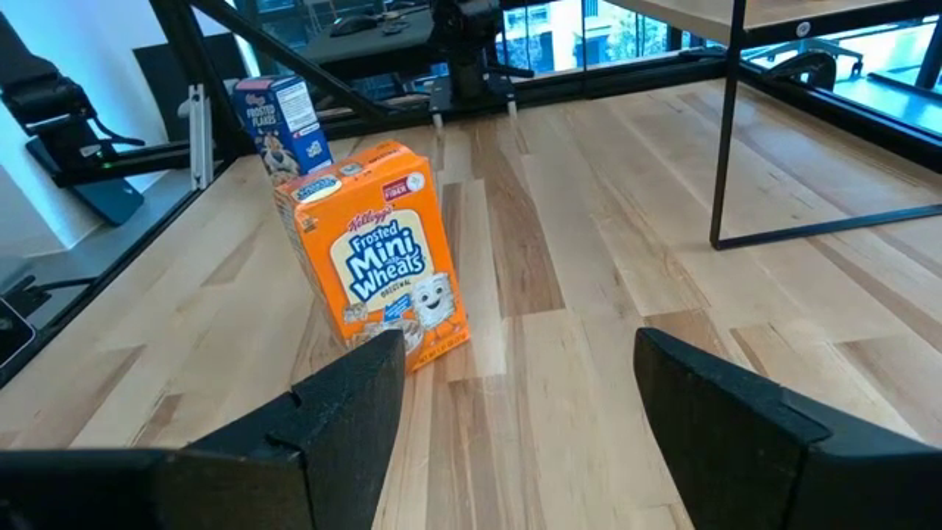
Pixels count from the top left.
| end effector to the orange box @ (361, 218) axial | 0.134 m |
| sideways move to the orange box @ (361, 218) | 0.070 m left |
